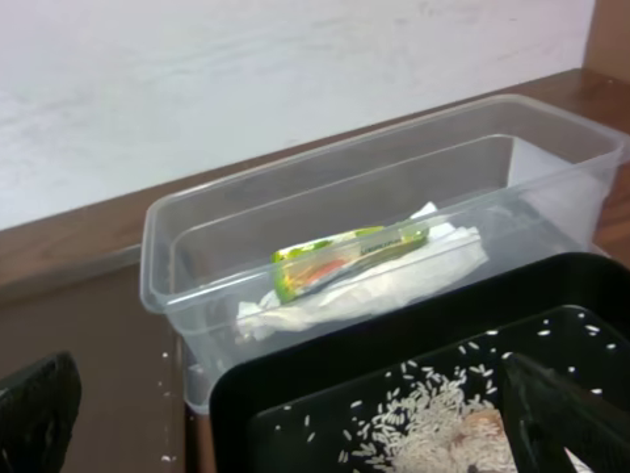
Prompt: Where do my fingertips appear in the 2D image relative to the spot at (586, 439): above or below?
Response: The fingertips appear above the spot at (586, 439) in the 2D image.

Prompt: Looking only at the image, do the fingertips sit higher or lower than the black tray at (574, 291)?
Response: The fingertips are lower in the image.

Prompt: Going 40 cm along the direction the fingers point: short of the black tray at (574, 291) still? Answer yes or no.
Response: no

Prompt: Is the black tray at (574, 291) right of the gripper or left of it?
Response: My answer: right.

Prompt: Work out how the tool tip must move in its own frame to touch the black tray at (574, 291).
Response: It's 19.9 cm right, 8.5 cm down and 17.8 cm forward.

